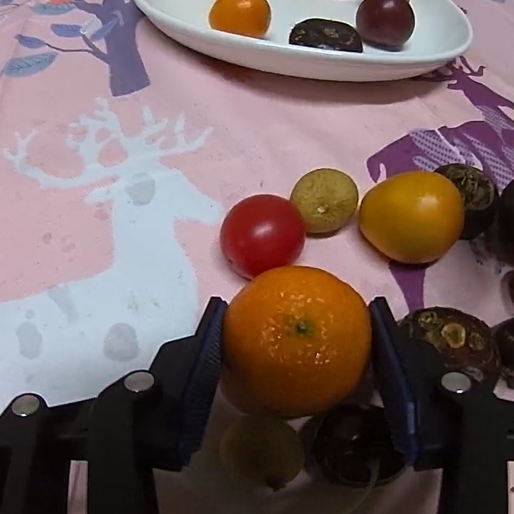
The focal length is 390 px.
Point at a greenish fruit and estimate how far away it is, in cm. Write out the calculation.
Pixel: (324, 201)
Endpoints: (311, 170), (341, 228)
Size in pixels = √((341 − 311)² + (228 − 170)²) = 65 px
Actual size ≈ 2.6 cm
Depth = focal length × actual size / size in pixels = 390 × 2.6 / 65 = 15.6 cm
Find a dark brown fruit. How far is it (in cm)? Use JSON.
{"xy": [326, 35], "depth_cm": 20.7}
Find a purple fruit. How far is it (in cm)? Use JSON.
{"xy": [383, 18], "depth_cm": 23.3}
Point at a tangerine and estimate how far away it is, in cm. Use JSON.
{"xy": [297, 339], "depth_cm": 9.6}
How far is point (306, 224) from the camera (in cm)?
15.0
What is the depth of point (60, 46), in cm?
22.1
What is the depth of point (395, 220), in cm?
14.2
